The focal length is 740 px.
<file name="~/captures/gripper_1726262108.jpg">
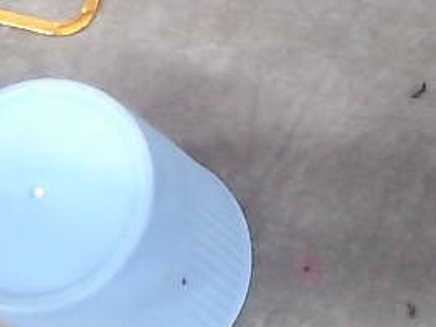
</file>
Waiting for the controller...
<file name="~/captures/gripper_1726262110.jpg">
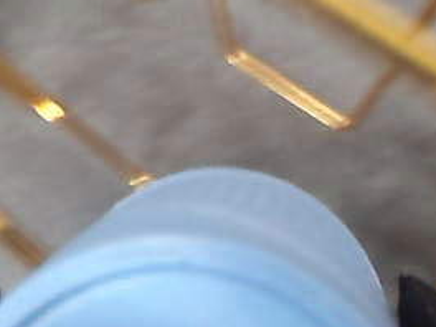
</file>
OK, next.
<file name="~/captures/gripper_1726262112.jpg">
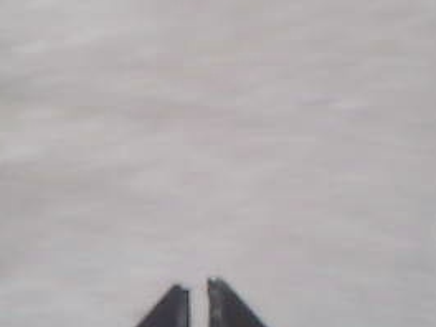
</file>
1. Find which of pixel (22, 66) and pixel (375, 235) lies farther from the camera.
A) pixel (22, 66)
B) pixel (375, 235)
A
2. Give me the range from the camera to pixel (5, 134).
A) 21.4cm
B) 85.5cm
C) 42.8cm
C
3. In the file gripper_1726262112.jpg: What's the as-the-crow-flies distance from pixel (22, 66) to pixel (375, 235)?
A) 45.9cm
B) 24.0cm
B
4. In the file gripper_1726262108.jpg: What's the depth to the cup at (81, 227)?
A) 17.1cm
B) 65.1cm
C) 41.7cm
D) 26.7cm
A
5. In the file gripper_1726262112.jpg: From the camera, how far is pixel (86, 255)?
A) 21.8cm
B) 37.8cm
B
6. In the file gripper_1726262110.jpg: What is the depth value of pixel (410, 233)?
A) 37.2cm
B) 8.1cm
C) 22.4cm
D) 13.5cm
C
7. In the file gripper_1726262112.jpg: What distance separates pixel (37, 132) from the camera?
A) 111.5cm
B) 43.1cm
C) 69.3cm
B
